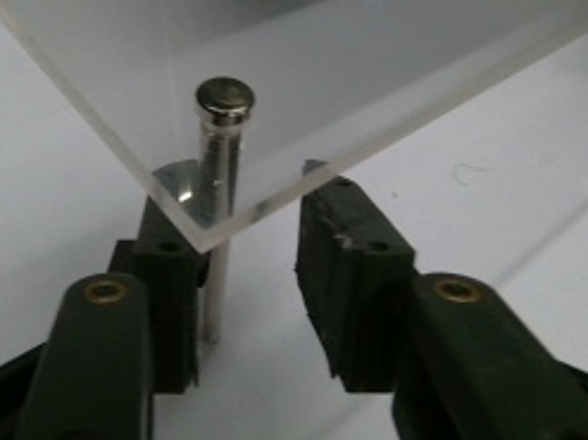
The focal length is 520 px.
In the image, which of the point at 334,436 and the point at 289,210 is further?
the point at 289,210

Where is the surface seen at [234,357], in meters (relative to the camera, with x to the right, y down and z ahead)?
(-0.014, 0.032, 0.120)

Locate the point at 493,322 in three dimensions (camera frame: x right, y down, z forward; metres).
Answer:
(0.023, 0.012, 0.066)

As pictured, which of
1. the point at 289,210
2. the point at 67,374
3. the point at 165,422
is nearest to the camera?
the point at 67,374

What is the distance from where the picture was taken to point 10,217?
4.69 inches

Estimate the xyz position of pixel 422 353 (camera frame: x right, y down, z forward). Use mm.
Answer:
(15, 16, 65)

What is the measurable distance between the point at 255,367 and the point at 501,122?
0.127 metres

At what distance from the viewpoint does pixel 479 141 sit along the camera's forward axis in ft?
0.602

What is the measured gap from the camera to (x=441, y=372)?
0.060 m

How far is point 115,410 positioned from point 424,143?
0.486ft

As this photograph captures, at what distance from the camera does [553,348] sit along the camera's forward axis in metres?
0.150

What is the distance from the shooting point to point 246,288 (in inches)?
5.11

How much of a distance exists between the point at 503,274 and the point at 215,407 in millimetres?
92

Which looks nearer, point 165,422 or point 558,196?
point 165,422

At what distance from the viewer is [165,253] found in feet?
0.233

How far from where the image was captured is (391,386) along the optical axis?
0.250 feet

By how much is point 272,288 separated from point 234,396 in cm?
2.9

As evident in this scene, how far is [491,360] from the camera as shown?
0.058 metres

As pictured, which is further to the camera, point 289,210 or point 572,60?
point 572,60

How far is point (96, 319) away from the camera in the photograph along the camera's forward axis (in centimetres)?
5.8

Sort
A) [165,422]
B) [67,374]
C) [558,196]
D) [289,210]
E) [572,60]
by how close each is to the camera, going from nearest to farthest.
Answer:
[67,374], [165,422], [289,210], [558,196], [572,60]

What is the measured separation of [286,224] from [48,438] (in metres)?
0.104

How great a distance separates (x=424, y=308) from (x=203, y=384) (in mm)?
65
